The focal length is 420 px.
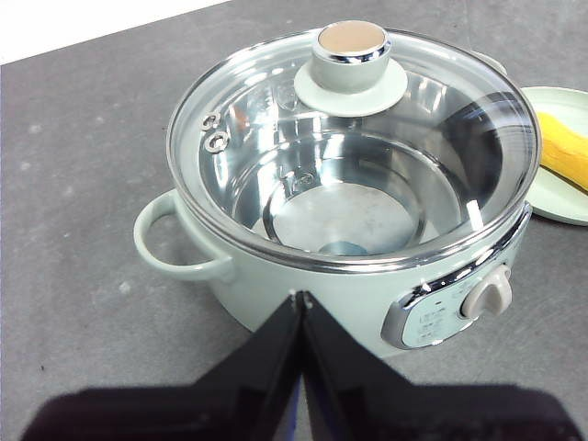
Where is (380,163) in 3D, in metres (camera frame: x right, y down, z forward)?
(0.071, -0.051, 0.371)

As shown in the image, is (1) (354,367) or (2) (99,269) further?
(2) (99,269)

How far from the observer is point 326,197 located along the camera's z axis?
0.393m

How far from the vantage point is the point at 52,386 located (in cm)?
32.0

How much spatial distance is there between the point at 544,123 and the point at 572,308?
0.652ft

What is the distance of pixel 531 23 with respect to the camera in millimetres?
617

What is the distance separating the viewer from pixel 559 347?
0.315 metres

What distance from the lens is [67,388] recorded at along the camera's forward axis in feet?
1.047

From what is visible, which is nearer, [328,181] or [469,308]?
[469,308]

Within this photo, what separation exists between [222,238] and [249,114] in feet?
0.453

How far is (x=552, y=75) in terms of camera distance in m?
0.532

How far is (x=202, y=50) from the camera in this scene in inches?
24.70

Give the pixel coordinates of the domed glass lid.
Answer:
(231, 184)

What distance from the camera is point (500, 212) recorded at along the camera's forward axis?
0.222m

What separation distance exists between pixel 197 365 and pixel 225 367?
0.858 feet

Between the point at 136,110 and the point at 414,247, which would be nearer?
the point at 414,247

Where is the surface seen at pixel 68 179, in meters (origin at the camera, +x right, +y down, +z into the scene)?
(-0.258, -0.046, 0.466)

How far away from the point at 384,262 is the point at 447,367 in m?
0.153
